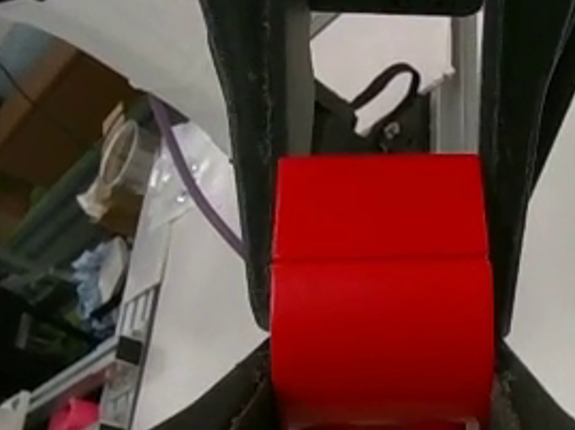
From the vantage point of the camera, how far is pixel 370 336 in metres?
0.119

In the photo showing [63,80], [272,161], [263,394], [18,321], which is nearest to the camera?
[263,394]

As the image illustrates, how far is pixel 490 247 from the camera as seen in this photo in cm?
13.8

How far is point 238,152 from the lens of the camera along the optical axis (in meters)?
0.140

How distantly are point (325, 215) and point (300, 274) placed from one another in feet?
0.036

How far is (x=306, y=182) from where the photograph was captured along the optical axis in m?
0.131

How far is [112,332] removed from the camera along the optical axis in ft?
9.342

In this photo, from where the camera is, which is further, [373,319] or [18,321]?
[18,321]

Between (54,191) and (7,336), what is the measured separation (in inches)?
89.51

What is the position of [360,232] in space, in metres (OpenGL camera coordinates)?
(0.011, -0.003, -0.123)

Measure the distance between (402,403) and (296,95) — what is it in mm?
59

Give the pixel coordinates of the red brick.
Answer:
(381,311)

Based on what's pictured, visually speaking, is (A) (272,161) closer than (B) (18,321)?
Yes

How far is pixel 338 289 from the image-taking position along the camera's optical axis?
119 mm

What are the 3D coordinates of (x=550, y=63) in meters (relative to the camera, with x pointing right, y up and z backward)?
(0.041, 0.024, -0.129)

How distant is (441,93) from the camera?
2.334ft

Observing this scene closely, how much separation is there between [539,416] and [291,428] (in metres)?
0.042

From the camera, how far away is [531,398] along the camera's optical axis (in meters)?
0.106
